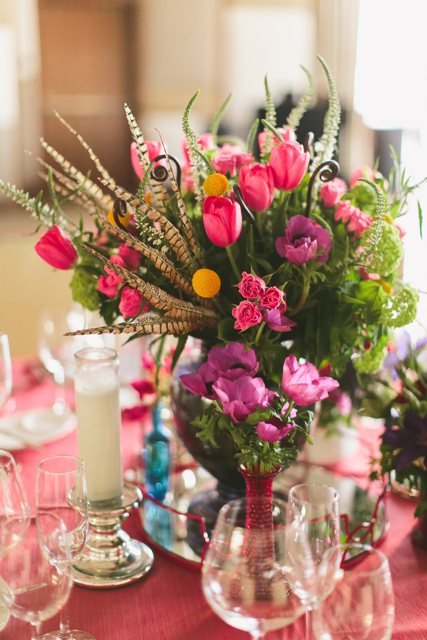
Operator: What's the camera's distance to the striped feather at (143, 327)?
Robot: approx. 103.9 cm
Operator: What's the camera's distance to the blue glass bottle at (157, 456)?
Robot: approx. 134.4 cm
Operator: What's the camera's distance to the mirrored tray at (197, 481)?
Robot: approx. 136.2 cm
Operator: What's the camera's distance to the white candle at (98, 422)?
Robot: approx. 116.5 cm
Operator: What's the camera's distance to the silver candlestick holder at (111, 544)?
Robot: approx. 116.0 cm
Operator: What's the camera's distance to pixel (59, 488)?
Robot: approx. 100.3 cm
